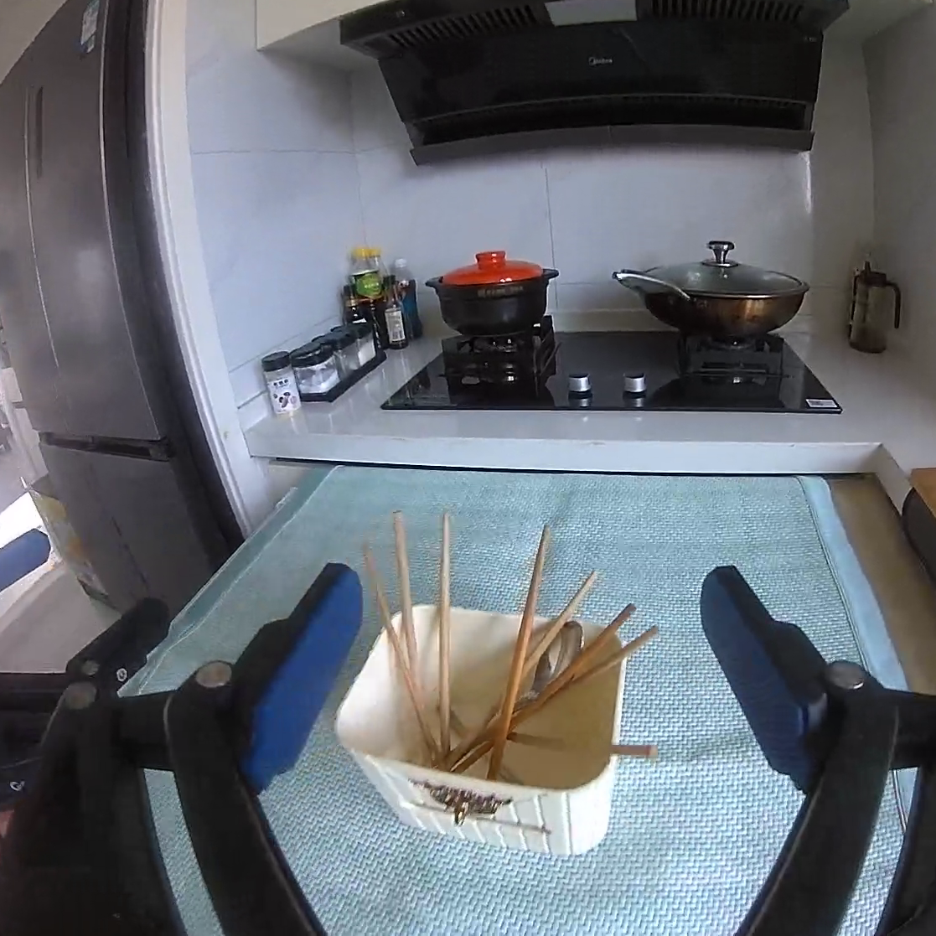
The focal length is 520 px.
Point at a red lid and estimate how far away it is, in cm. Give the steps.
Pixel: (493, 268)
Opposite edges: (452, 269), (537, 264)
Size in pixels = √((537 - 452)² + (269 - 264)²) = 85 px
Actual size ≈ 16.4 cm
Distance = focal length × actual size / size in pixels = 520 × 16.4 / 85 = 100.3 cm
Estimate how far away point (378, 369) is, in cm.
107.4
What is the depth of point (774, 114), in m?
0.832
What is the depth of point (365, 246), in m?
1.232
